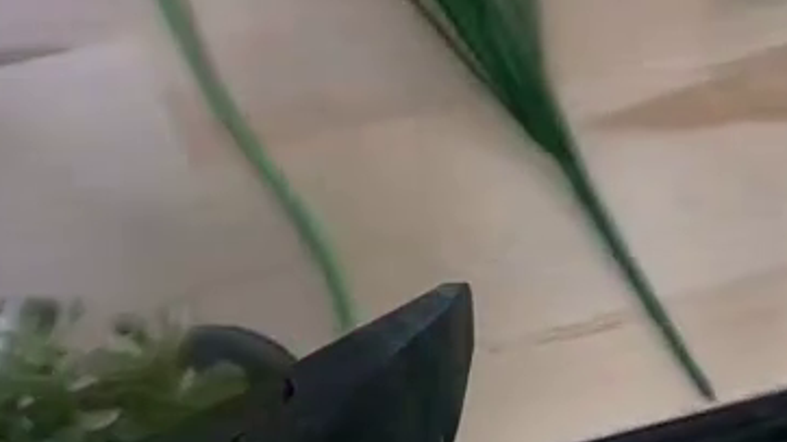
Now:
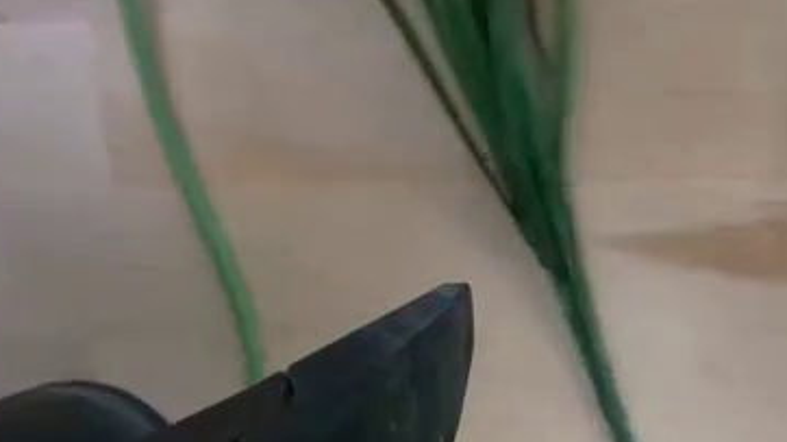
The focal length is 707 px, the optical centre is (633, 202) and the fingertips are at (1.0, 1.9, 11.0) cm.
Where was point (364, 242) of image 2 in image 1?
[405, 169]
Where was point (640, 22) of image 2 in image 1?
out of view
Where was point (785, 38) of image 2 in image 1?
out of view
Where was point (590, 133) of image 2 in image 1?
[564, 44]
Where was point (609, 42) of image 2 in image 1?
out of view
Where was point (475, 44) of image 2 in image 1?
out of view
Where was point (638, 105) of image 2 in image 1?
[594, 15]
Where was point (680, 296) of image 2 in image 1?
[655, 151]
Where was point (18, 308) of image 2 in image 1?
[133, 279]
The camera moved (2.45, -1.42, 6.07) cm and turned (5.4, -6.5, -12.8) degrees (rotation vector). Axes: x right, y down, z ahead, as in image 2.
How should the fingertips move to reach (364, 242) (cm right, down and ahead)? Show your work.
Match in image 1: (405, 169)
Lens distortion: small
Without the rotation = (405, 169) rotated by (-5.4, 6.5, 12.8) degrees = (496, 196)
Disparity in x = 496 - 364 = 132 px
Pixels from centre = 496 - 633 = -137 px
Depth = (focal length × move right - pixels from centre × move ahead) / disparity = (707 × 2.45 - (-137) × 6.07) / 132 = (1732.15 - (-831.59)) / 132 = 2563.74 / 132 = 19.4 cm
Right of the camera = (x - centre x) × depth / focal length = (364 - 633) × 19.4 / 707 = -7.4 cm
Down from the camera = (y - centre y) × depth / focal length = (242 - 202) × 19.4 / 707 = 1.1 cm
Offset = (right, down, depth) - fingertips = (-7.4, 1.1, 19.4) - (1.0, 1.9, 11.0) = (-8.4, -0.8, 8.4) cm
Would the fingertips close on that exact spot? no
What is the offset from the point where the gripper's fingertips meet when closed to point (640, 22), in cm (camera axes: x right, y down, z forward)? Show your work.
Match in image 1: out of view, so can't triangulate
Depth by eye ≈ 18.1 cm
Right of the camera = (x - centre x) × depth / focal length = (640 - 633) × 18.1 / 707 = 0.2 cm
Down from the camera = (y - centre y) × depth / focal length = (22 - 202) × 18.1 / 707 = -4.6 cm
Offset = (right, down, depth) - fingertips = (0.2, -4.6, 18.1) - (1.0, 1.9, 11.0) = (-0.8, -6.5, 7.1) cm
Would the fingertips close on that exact spot? no
